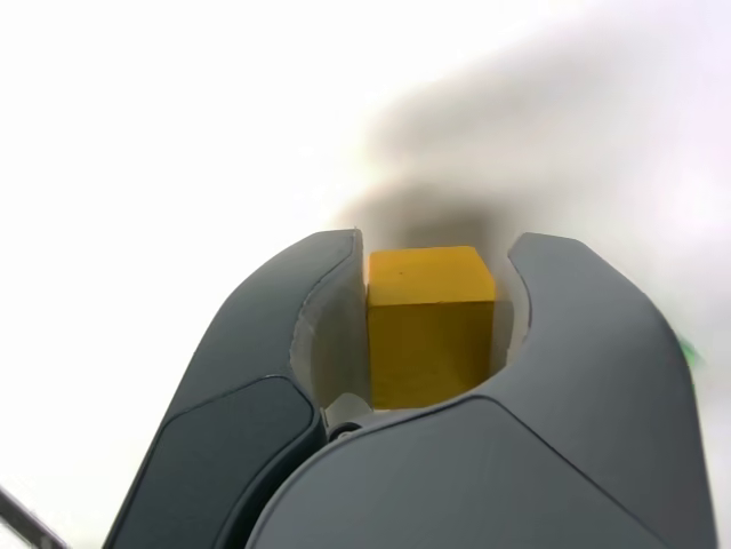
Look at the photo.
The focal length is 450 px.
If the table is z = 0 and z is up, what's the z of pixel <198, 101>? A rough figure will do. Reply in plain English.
Pixel <198, 101> is 0 inches above the table.
